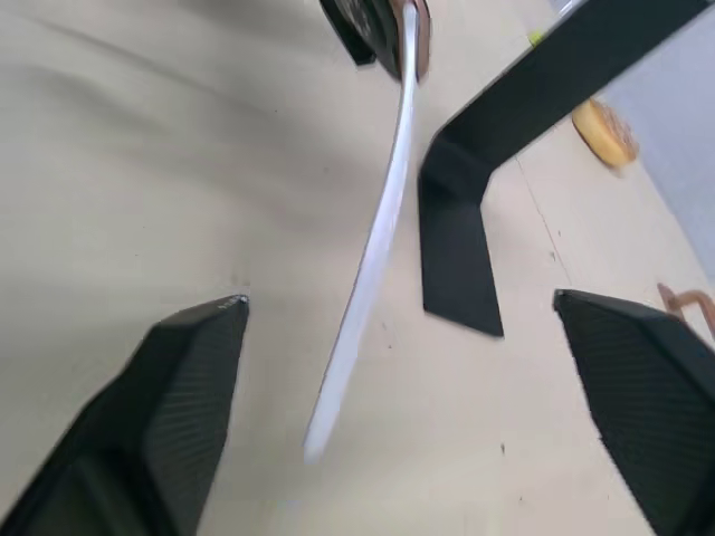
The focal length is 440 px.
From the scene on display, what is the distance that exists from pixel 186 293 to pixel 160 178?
48mm

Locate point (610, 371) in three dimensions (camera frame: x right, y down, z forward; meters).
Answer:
(0.047, 0.019, 0.081)

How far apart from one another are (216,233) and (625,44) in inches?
8.35

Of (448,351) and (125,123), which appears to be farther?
(448,351)

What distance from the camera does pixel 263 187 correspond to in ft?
0.643

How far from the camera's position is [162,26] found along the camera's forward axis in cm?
20.7

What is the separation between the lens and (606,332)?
83mm

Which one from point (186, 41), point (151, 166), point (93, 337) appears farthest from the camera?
point (186, 41)

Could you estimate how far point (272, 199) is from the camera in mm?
196

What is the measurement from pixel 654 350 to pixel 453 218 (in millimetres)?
211

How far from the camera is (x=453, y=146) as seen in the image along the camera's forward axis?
0.282 m

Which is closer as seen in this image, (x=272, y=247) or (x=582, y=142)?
(x=272, y=247)

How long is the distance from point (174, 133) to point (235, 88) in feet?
0.156

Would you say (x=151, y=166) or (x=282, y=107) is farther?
(x=282, y=107)

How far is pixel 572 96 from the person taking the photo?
0.790ft

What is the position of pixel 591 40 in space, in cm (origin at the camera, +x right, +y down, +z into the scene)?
(11.6, -11.2, 21.5)

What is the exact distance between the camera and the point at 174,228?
16.4cm

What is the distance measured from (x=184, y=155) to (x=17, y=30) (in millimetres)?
73

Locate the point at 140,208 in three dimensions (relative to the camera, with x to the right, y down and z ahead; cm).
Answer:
(-7.8, -2.2, 16.0)

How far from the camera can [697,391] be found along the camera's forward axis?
0.201 feet

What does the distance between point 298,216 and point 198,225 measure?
47 millimetres

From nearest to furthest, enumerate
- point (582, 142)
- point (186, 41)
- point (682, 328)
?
point (682, 328) < point (186, 41) < point (582, 142)

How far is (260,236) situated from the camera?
184mm
